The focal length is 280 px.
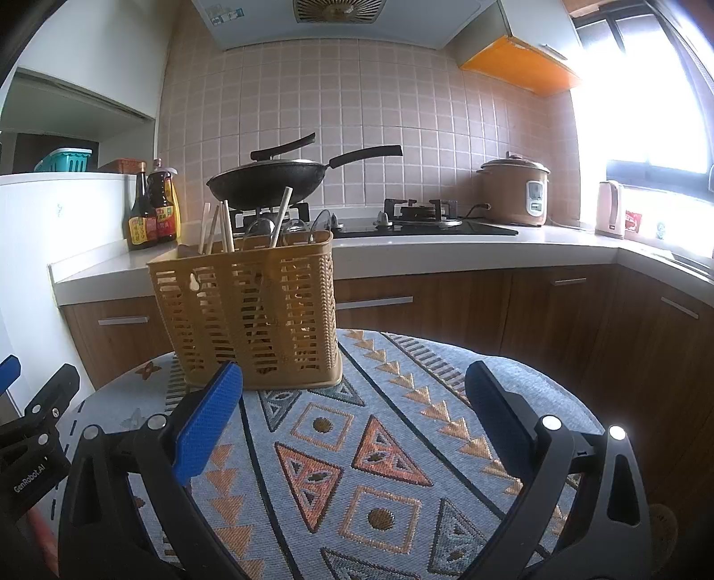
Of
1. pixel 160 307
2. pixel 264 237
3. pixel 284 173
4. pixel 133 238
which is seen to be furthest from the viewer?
pixel 133 238

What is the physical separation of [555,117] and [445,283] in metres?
1.253

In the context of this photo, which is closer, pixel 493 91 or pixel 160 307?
pixel 160 307

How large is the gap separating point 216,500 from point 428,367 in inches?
9.77

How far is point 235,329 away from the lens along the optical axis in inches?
9.34

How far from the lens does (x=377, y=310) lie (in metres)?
0.453

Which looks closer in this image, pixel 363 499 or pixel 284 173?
pixel 363 499

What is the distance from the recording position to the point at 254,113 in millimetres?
794

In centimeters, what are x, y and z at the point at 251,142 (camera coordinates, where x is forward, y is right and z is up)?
(82.9, -37.5, 53.1)

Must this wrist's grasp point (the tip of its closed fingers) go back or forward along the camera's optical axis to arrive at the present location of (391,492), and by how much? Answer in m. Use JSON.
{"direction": "forward", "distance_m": 0.023}

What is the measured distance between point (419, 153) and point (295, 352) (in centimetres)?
94.5

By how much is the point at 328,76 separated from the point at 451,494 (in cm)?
114.9

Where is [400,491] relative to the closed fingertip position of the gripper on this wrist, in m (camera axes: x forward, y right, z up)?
(0.023, 0.030, -0.104)

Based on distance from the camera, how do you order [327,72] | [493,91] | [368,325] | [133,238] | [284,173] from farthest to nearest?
[493,91] > [327,72] > [133,238] > [284,173] > [368,325]

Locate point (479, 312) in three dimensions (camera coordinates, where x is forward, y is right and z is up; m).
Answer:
(0.502, 0.243, -0.043)

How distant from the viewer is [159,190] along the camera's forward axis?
68.6 centimetres

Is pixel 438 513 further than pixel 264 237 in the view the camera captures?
No

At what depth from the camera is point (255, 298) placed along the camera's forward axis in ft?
0.746

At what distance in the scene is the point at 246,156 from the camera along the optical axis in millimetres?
844

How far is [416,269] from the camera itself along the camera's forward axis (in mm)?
430

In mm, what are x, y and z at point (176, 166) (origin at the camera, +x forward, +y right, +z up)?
(798, -678, 467)

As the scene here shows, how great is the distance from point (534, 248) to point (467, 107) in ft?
2.681

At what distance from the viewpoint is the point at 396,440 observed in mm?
200

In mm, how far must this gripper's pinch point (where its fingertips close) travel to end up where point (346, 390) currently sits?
147

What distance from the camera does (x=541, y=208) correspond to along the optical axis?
2.564 feet

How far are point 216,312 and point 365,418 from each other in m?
0.166

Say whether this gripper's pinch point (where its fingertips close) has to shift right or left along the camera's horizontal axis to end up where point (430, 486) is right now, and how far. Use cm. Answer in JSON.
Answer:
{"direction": "right", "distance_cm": 5.2}
